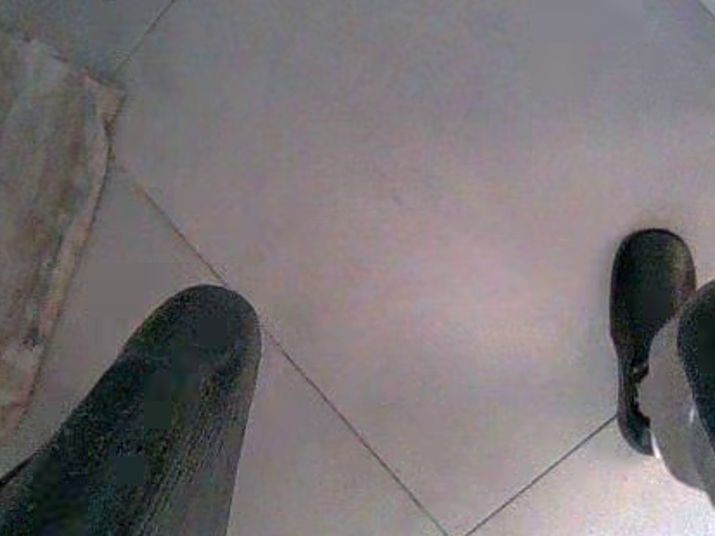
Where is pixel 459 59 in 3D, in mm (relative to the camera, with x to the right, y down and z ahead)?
(87, -176, 595)

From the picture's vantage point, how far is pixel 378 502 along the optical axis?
637mm

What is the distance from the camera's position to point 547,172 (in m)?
0.58

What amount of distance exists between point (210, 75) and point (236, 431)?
60.2cm

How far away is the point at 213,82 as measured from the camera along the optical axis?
2.151 ft

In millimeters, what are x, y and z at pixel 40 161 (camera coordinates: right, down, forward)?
(-287, -97, 677)

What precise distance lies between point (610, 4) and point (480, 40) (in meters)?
0.11

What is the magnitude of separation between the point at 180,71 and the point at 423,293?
299mm

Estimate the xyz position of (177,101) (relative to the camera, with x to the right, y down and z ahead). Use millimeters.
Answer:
(-162, -152, 666)

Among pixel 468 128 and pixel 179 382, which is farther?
pixel 468 128

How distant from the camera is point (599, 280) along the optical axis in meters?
0.58

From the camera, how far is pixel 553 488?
596mm

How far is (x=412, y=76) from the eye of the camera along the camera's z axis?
0.61 meters

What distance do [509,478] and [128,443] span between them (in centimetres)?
58.5

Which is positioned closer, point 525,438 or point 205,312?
point 205,312

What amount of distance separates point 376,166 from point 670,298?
0.27 meters

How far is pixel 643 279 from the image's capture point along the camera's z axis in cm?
54.9

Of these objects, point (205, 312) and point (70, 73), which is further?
point (70, 73)

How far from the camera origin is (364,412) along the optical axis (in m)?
0.64

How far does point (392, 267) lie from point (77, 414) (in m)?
0.55

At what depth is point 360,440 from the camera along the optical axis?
0.64 metres
